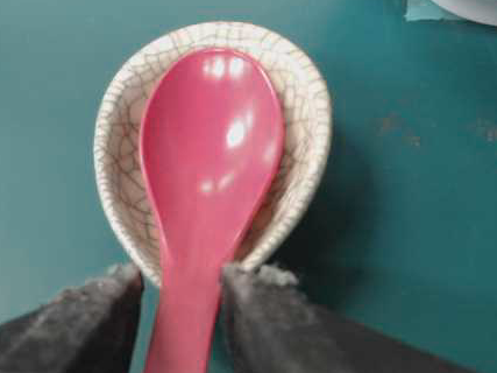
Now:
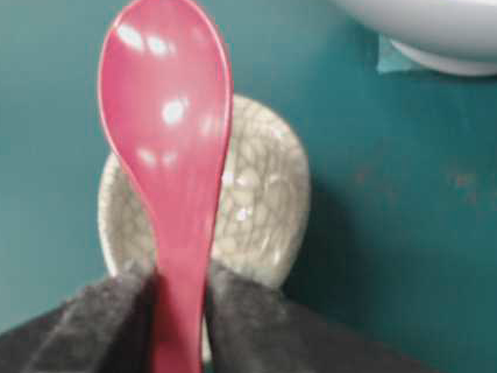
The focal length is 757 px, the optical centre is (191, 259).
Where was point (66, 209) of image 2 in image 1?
[62, 148]
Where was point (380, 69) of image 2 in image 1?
[408, 17]
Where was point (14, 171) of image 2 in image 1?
[9, 107]
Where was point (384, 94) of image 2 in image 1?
[412, 43]
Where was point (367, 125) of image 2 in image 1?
[392, 73]
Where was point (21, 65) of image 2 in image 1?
[23, 1]
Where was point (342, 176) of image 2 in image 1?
[363, 125]
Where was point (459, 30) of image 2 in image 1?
out of view
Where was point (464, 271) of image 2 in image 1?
[494, 228]
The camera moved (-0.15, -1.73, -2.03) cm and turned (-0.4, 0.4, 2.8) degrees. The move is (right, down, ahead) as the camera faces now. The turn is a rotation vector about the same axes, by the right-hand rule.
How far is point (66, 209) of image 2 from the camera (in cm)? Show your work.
Same point in image 1: (62, 148)
Lens distortion: small
Without the rotation = (62, 148) rotated by (0.4, -0.4, -2.8) degrees = (51, 149)
Shift in y = 149 − 209 = -60 px
Pixels from centre = 149 − 259 = -110 px
Depth = (focal length × move down − pixels from centre × move ahead) / shift = (757 × (-1.73) − (-110) × (-2.03)) / (-60) = (-1309.61 − 223.3) / (-60) = -1532.91 / (-60) = 25.5 cm
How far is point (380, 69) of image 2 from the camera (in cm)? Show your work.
Same point in image 1: (408, 17)
Lens distortion: small
Without the rotation = (408, 17) rotated by (0.4, -0.4, -2.8) degrees = (391, 1)
Shift in y = 1 − 69 = -68 px
Pixels from centre = 1 − 259 = -258 px
Depth = (focal length × move down − pixels from centre × move ahead) / shift = (757 × (-1.73) − (-258) × (-2.03)) / (-68) = (-1309.61 − 523.74) / (-68) = -1833.35 / (-68) = 27.0 cm
